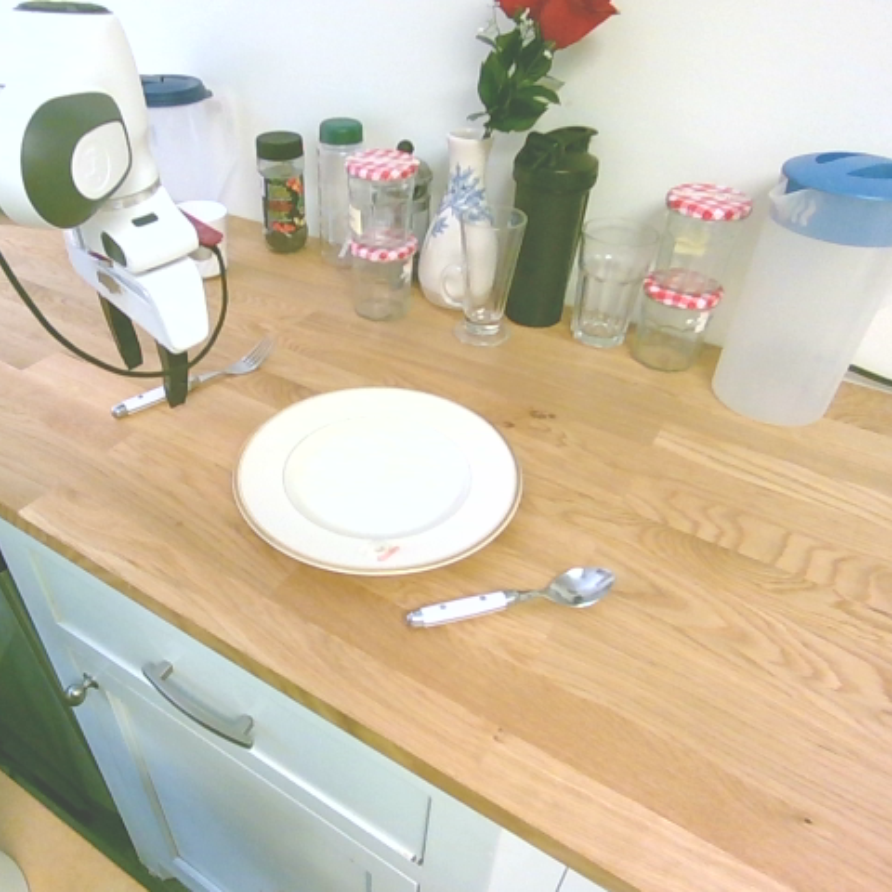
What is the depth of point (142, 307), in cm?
64.5
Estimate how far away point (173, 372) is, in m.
0.701
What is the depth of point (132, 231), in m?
0.589
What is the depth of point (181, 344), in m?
0.633
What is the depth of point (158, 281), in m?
0.599
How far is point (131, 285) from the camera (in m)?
0.647
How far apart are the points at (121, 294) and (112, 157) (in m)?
0.166
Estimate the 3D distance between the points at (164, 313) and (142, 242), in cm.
5.8
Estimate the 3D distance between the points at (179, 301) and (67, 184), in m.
0.141
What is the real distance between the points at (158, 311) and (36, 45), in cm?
20.1
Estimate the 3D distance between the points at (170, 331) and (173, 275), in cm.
4.7
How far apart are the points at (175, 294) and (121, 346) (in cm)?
18.1
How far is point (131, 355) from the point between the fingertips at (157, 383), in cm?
4.3
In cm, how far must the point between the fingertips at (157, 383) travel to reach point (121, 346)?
5.2
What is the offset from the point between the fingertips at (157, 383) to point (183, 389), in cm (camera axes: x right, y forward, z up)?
3.7, -4.0, -0.9
